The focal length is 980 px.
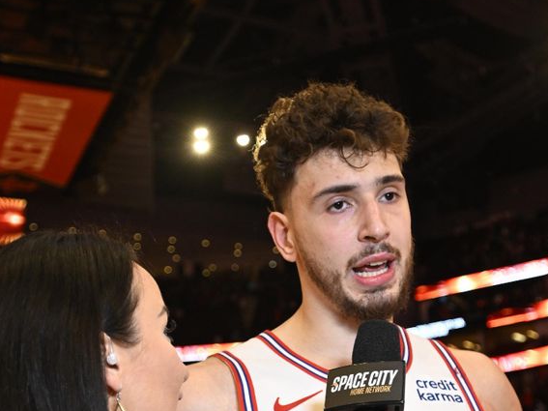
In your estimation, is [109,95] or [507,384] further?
[109,95]

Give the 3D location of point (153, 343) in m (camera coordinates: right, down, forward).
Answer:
(-0.22, 0.25, 1.77)

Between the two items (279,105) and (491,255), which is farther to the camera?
(491,255)

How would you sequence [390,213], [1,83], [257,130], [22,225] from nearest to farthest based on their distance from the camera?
[390,213]
[257,130]
[1,83]
[22,225]

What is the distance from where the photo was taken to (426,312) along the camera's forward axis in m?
20.4

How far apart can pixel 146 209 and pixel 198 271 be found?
2838mm

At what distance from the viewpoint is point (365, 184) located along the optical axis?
2.63m

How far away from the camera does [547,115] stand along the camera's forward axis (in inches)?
783

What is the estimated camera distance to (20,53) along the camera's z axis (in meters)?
9.53

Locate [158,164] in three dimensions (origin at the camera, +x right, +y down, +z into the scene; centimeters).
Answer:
(-253, -88, 2136)

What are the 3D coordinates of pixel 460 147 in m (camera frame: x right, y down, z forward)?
(2.96, -0.92, 15.49)

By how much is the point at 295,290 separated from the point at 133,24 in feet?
31.6

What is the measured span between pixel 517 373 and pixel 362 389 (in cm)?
2019

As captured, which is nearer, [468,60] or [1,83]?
[1,83]

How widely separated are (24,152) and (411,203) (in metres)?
8.27

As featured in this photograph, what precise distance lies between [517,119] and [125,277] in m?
14.3

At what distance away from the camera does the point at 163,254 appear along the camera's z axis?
2234 centimetres

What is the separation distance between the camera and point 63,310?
1.55 meters

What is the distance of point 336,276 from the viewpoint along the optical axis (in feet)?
8.61

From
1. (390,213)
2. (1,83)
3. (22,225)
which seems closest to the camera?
(390,213)

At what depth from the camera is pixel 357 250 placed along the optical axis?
2586 millimetres

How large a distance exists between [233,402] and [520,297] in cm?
1881

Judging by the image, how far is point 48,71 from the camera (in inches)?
368
